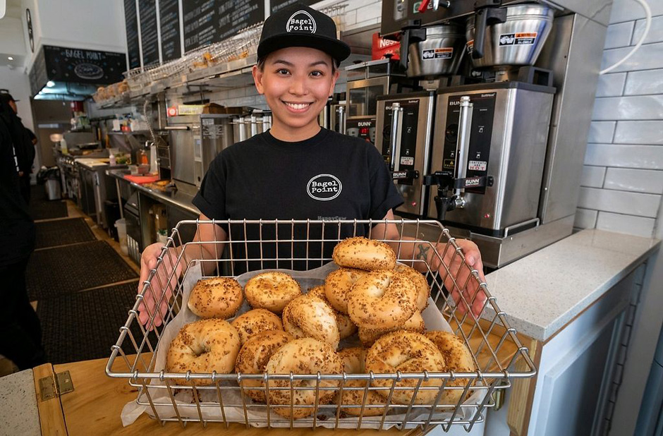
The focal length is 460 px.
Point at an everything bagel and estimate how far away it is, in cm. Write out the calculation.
Pixel: (364, 254)
Edge pixels: (333, 251), (395, 257)
Size in the image = √((395 - 333)² + (257 - 251)²) = 62 px
Real size ≈ 9.8 cm
Distance = focal length · real size / size in the image = 460 · 9.8 / 62 = 72.7 cm
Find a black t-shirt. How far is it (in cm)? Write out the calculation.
Pixel: (296, 195)
Edge pixels: (199, 209), (391, 180)
Size in the image = √((391 - 199)² + (209 - 180)²) = 194 px
Real size ≈ 46.4 cm
Distance = focal length · real size / size in the image = 460 · 46.4 / 194 = 110.0 cm
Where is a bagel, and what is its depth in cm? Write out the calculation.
Pixel: (302, 365)
Edge pixels: (282, 415), (320, 341)
Size in the image = √((320 - 282)² + (415 - 341)²) = 83 px
Real size ≈ 9.7 cm
Distance = focal length · real size / size in the image = 460 · 9.7 / 83 = 53.8 cm
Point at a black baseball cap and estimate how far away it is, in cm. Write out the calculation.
Pixel: (301, 32)
Edge pixels: (262, 27), (349, 46)
Size in the image = √((349 - 262)² + (46 - 27)²) = 89 px
Real size ≈ 18.1 cm
Distance = focal length · real size / size in the image = 460 · 18.1 / 89 = 93.6 cm
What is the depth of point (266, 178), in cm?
109.3
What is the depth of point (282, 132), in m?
1.123
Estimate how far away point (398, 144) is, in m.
1.388
